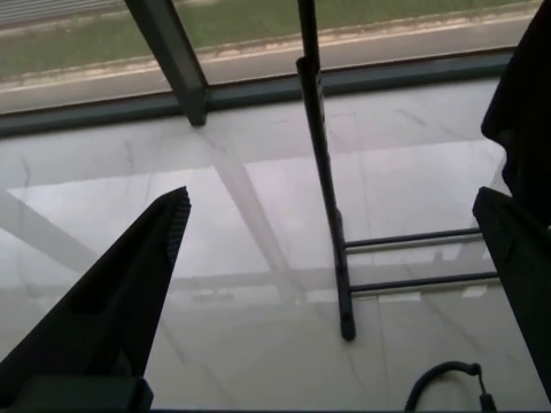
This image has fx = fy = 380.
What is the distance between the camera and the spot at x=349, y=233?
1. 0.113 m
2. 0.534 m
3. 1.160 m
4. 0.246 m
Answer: 3
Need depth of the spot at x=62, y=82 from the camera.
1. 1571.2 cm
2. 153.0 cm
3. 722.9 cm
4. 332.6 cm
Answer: 2
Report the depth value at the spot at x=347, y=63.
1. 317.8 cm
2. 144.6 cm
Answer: 2
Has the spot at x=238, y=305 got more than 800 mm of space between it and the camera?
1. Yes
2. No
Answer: 1
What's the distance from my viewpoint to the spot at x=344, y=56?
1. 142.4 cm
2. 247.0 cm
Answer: 1
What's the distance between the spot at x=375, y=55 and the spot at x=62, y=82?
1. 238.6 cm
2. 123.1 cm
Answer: 2
